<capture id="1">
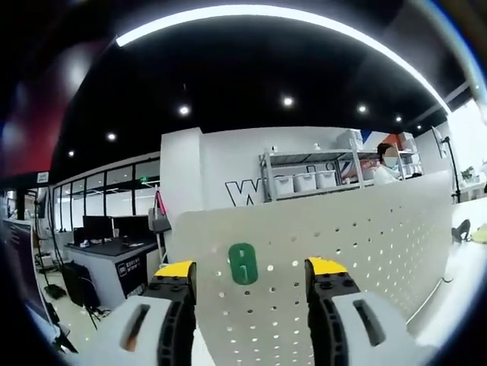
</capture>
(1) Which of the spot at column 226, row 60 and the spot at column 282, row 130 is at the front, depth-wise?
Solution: the spot at column 226, row 60
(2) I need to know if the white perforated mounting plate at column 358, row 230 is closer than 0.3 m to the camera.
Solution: yep
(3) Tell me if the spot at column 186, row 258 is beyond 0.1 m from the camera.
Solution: yep
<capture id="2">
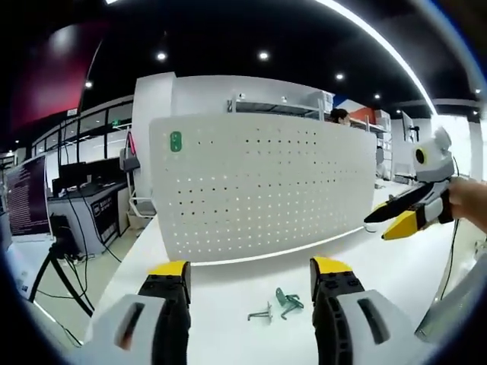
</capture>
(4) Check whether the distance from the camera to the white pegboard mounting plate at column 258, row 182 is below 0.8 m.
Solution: yep
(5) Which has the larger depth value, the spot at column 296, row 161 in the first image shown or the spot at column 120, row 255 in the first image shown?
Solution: the spot at column 296, row 161 in the first image shown
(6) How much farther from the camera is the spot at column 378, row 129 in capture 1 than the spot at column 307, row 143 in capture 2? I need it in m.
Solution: 2.69 m
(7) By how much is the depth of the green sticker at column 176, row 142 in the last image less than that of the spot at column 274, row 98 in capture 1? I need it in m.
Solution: 2.23 m
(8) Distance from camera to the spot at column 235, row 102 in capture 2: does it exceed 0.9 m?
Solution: yep
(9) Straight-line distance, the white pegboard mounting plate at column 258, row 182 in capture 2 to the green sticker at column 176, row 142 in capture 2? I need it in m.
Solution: about 0.21 m
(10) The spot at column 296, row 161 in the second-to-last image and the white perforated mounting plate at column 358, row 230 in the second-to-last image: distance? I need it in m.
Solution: about 2.53 m
